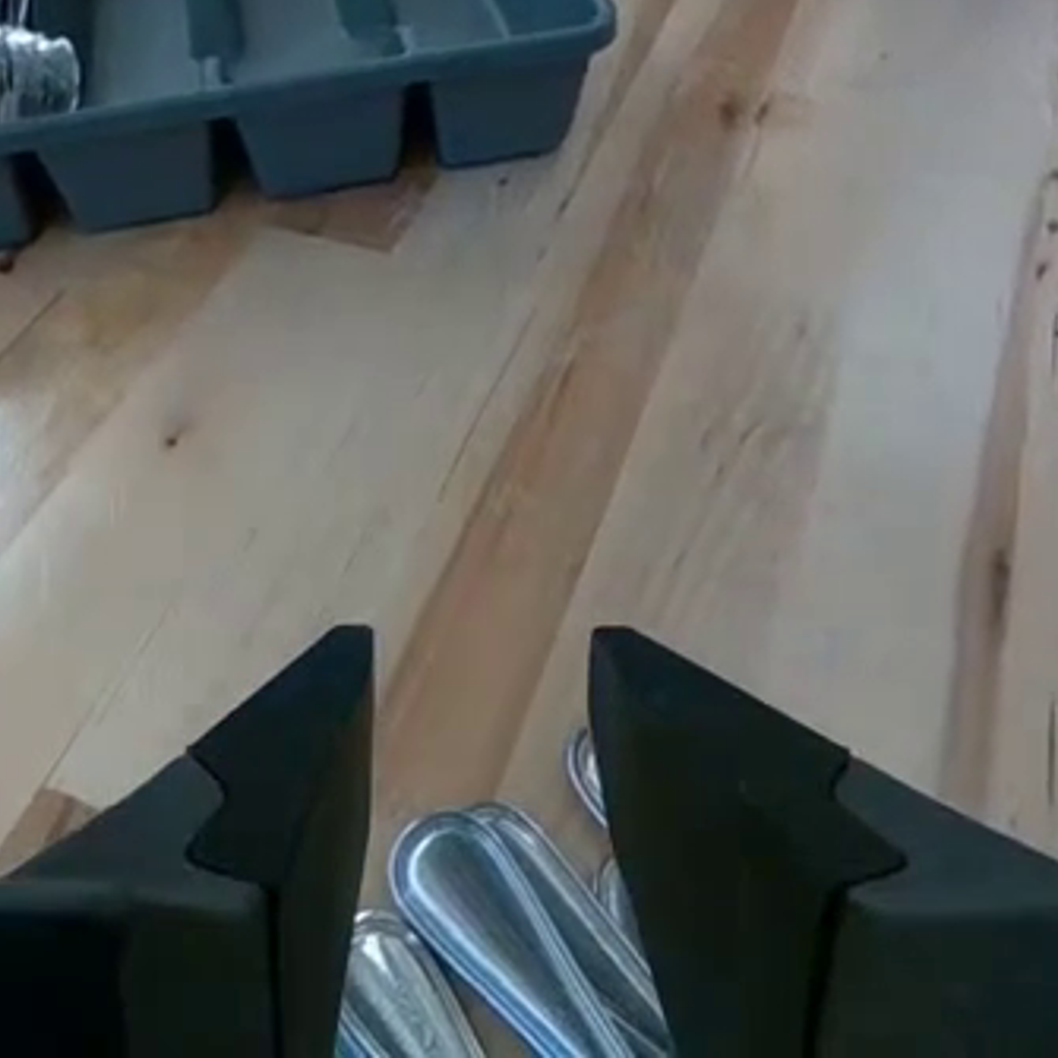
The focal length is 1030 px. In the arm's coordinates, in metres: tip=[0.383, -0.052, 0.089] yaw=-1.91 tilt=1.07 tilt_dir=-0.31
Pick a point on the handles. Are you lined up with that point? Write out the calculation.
Handles: at (481, 901)
Going straight down, the gripper lands at: (487, 951)
Gap right in the image ≈ -0.001 m
Gap up in the image ≈ 0.009 m
Image right, in the arm's axes = (cos(yaw), sin(yaw)) = (cos(-1.91), sin(-1.91)) = (-0.333, -0.943)
Image up, in the arm's axes = (-sin(yaw), cos(yaw)) = (0.943, -0.333)
Move = gap right × image right + gap up × image up = -0.001 × (-0.333, -0.943) + 0.009 × (0.943, -0.333) = (0.009, -0.002) m
New position = tip + move = (0.383, -0.052) + (0.009, -0.002) = (0.392, -0.054) m
Length of the move = √(0.009² + (-0.002)²) = 0.009 m
Lined up (within 0.02 m)? 0.009 < 0.02, so yes
